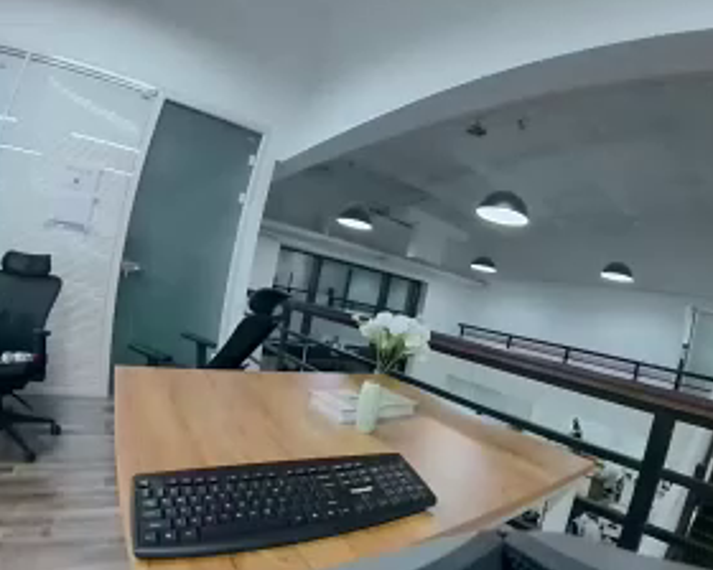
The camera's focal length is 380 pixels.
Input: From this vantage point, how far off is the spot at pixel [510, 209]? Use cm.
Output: 345.5 cm
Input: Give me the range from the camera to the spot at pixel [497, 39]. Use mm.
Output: 1680 mm
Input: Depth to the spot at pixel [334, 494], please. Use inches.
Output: 22.0 in
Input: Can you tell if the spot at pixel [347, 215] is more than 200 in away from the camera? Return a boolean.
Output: true
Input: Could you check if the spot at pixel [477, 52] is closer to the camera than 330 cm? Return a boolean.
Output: true
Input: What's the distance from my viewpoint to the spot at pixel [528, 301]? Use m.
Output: 6.289 m
